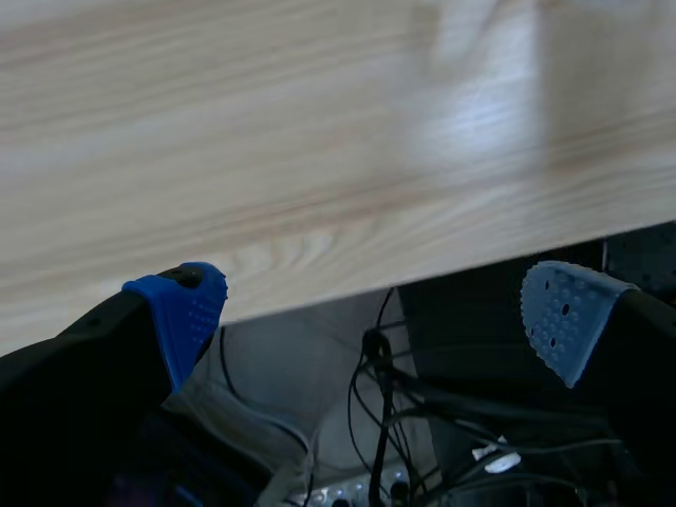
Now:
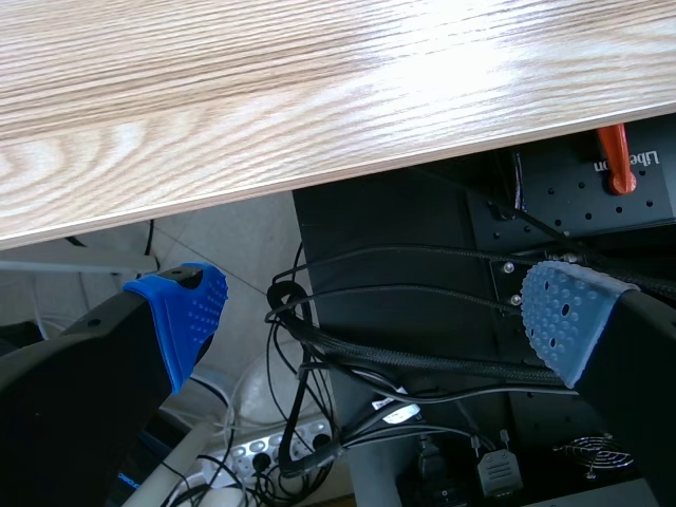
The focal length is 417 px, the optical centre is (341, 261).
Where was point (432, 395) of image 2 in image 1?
[534, 445]
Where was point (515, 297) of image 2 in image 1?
hidden
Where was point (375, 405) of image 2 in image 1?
[475, 453]
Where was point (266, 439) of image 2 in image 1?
[345, 485]
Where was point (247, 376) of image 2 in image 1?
[325, 422]
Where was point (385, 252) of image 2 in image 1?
[478, 309]
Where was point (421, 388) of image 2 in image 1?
[522, 438]
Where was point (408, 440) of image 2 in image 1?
[511, 490]
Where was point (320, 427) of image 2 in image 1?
[398, 474]
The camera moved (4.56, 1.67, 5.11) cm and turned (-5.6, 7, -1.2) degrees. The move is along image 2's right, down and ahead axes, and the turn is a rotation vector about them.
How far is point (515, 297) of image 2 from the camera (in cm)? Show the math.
Match in image 1: hidden, so can't triangulate
Depth by eye: about 36.9 cm
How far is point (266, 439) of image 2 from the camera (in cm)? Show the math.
Match in image 1: (345, 485)
Lens distortion: small
Corrected for the turn = (345, 485) rotated by (5.6, -7, 1.2) degrees = (291, 436)
Shift in x = 291 - 266 = 25 px
Pixels from centre = 291 - 341 = -50 px
Depth = (focal length * move right - pixels from centre * move ahead) / shift = (417 * 4.56 - (-50) * 5.11) / 25 = (1901.52 - (-255.5)) / 25 = 2157.02 / 25 = 86.3 cm
